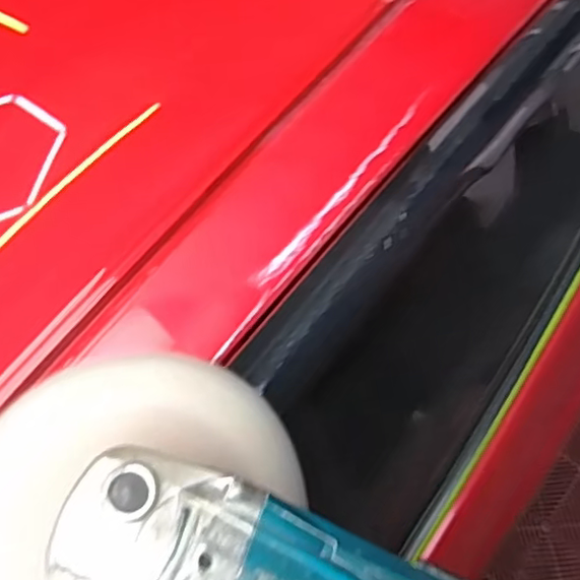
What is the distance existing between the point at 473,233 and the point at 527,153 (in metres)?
0.300

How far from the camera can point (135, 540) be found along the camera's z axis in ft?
1.078

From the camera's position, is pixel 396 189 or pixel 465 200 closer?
pixel 396 189

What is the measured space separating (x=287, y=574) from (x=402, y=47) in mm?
505

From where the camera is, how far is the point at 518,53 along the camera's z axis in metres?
0.643

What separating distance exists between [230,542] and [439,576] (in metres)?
0.117

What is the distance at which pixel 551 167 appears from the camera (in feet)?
5.183

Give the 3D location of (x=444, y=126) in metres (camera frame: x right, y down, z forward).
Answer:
(0.151, -0.160, 0.592)

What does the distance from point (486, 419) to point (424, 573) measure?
0.544m

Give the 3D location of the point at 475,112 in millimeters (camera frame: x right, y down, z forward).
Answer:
(186, -178, 606)

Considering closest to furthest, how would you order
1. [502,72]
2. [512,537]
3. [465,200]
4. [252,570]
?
[252,570]
[502,72]
[465,200]
[512,537]

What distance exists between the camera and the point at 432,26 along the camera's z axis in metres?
0.635

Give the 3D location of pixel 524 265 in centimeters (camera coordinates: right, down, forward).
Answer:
(60.7, -6.5, 159.3)

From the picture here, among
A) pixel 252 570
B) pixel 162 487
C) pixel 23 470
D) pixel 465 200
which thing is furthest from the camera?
pixel 465 200

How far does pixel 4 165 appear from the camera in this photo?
1689mm

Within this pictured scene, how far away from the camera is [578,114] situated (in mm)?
1492

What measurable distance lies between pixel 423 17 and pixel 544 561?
147.3cm

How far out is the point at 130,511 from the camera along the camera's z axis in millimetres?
333

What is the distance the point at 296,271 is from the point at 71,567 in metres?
0.267

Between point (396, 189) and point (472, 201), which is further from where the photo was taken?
point (472, 201)

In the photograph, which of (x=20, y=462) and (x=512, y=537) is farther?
(x=512, y=537)

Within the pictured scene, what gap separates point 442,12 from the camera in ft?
2.117

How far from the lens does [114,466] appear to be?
1.142 feet
